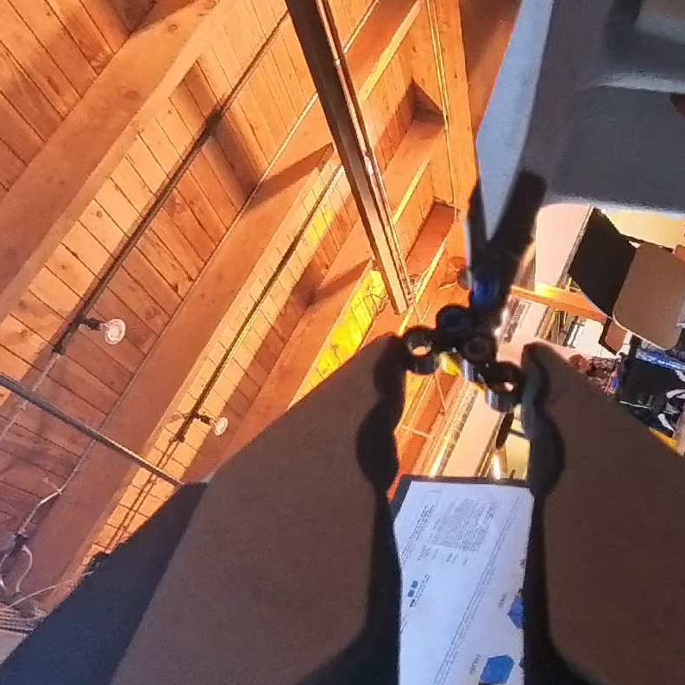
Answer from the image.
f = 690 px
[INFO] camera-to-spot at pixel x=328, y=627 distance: 73 mm
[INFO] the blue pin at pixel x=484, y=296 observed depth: 131 mm
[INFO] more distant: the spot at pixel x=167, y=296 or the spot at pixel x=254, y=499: the spot at pixel x=167, y=296
